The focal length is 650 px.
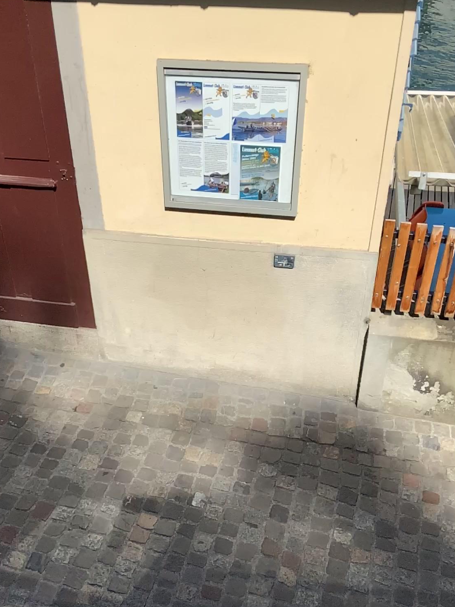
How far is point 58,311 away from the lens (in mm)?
4046

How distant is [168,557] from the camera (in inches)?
121

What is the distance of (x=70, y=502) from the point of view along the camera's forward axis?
332cm

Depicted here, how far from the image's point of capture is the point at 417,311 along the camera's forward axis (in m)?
3.64

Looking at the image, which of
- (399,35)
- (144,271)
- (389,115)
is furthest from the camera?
(144,271)

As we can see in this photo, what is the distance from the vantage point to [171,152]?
132 inches

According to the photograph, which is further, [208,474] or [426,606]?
[208,474]

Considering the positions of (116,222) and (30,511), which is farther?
(116,222)

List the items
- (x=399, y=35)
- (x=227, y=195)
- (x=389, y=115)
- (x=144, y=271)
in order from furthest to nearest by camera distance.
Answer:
(x=144, y=271)
(x=227, y=195)
(x=389, y=115)
(x=399, y=35)

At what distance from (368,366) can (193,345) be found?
105 centimetres

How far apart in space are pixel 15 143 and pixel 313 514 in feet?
8.23

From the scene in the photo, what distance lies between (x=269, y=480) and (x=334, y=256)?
1.26 m

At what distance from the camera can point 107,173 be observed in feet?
11.5

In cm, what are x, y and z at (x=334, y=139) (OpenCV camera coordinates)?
(51, -78, 319)

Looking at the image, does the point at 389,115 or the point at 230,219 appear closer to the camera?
the point at 389,115

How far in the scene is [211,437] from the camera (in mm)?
3764

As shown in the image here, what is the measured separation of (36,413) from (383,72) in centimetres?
263

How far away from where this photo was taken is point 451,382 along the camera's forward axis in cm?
376

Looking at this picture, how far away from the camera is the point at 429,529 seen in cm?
330

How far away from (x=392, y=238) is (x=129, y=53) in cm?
161

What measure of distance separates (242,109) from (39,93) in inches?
40.6

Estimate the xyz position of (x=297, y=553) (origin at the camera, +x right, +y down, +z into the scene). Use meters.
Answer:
(0.34, 1.22, 3.15)

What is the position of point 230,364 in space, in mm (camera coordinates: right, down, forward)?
(16, 372, 4011)
